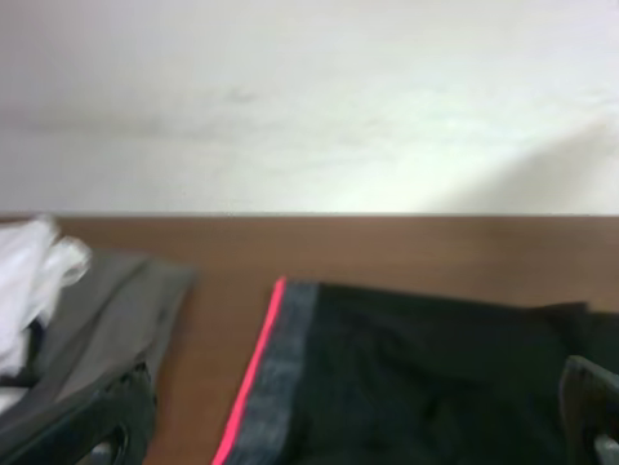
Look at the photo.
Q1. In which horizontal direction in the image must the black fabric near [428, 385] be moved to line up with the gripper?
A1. left

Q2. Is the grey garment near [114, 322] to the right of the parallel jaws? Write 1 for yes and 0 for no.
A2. 0

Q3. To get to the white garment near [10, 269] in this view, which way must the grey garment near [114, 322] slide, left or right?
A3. left

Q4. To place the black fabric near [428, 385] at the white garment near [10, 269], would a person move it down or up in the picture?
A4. up

